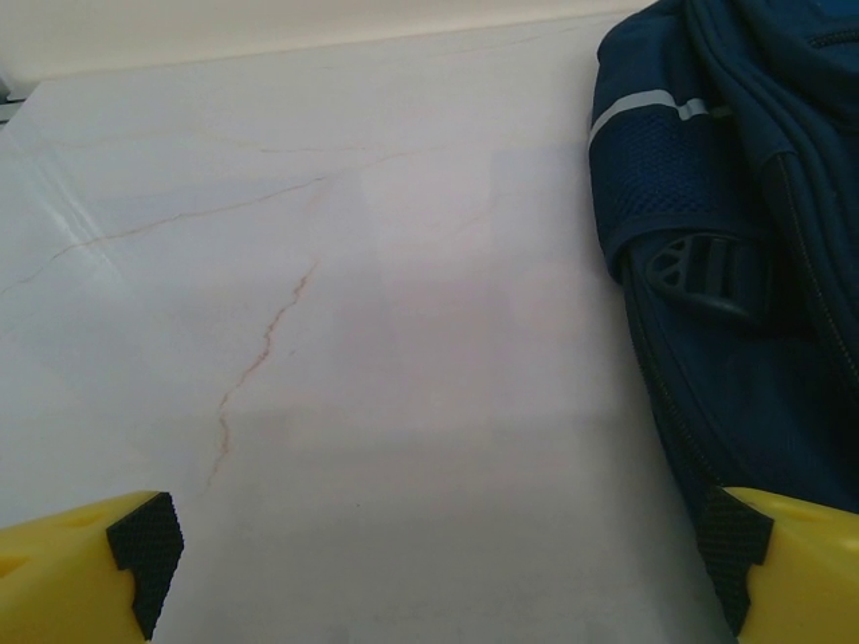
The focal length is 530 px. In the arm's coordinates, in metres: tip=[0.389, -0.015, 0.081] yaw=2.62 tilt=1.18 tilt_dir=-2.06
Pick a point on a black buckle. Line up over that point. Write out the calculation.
Black buckle: at (705, 275)
Spot straight below the gripper: (457, 604)
Offset right in the picture ≈ 0.081 m
Offset up in the picture ≈ 0.081 m
Picture right, in the arm's axes = (cos(yaw), sin(yaw)) = (cos(2.62), sin(2.62)) = (-0.867, 0.498)
Picture up, in the arm's axes = (-sin(yaw), cos(yaw)) = (-0.498, -0.867)
Move = offset right × picture right + offset up × picture up = 0.081 × (-0.867, 0.498) + 0.081 × (-0.498, -0.867) = (-0.111, -0.030) m
New position = tip + move = (0.389, -0.015) + (-0.111, -0.030) = (0.278, -0.045) m
Distance to move = √((-0.111)² + (-0.030)²) = 0.115 m
Already lined up (within 0.02 m)? 0.115 ≥ 0.02, so no
